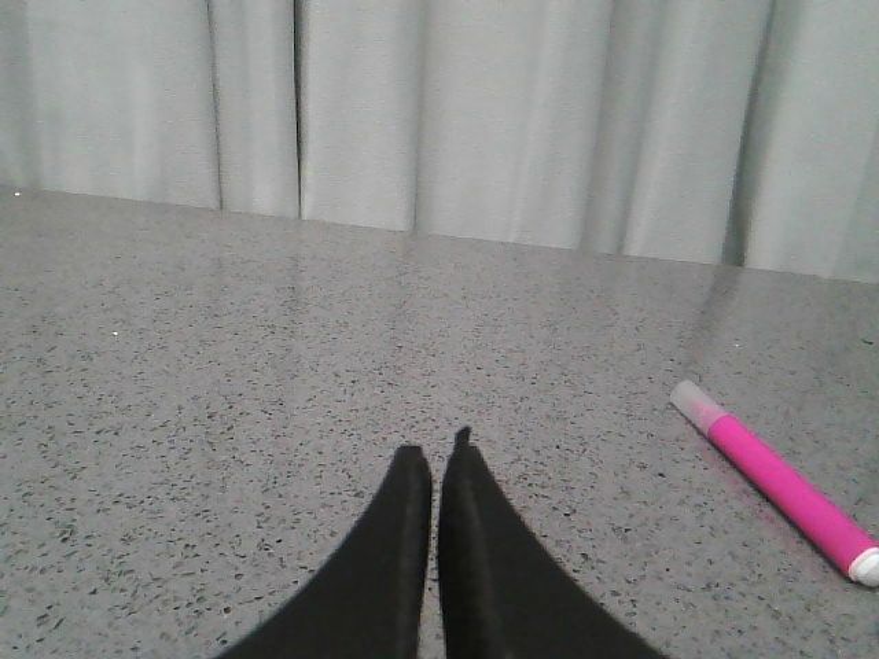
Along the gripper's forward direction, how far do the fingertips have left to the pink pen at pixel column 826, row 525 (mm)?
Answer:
115mm
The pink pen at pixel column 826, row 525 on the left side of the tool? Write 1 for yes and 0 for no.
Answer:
0
